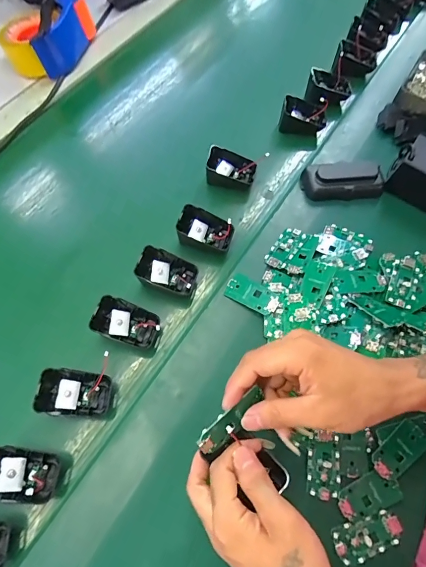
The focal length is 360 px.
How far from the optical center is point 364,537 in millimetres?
338

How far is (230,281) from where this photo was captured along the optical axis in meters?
0.436

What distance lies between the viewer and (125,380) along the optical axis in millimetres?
398

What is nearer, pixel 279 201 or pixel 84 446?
pixel 84 446

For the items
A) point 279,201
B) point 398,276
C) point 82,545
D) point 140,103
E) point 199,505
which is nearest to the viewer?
point 199,505

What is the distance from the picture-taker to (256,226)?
0.483 m

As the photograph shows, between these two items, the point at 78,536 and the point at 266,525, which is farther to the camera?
the point at 78,536

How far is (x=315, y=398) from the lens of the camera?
10.55 inches

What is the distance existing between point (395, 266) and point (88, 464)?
1.310 ft

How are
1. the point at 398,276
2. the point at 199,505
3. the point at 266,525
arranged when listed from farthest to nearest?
the point at 398,276 > the point at 199,505 > the point at 266,525

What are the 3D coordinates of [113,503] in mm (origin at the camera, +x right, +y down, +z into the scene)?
(-94, 208, 344)

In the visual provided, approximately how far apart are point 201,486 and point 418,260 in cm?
35.9

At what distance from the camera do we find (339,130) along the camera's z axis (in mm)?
558

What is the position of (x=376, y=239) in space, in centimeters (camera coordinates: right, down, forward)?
(21.3, -5.7, 47.5)

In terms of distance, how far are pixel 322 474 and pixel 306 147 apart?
46.0cm

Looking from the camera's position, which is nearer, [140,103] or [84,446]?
[84,446]

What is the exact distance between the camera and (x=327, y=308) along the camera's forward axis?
1.340ft

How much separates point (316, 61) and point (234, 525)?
1.503m

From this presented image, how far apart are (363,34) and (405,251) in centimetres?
40.3

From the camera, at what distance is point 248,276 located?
44.2cm

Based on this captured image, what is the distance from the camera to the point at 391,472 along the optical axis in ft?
1.164

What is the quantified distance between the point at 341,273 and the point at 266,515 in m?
0.273

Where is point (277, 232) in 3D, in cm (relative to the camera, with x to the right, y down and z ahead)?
(8.4, -6.7, 47.5)
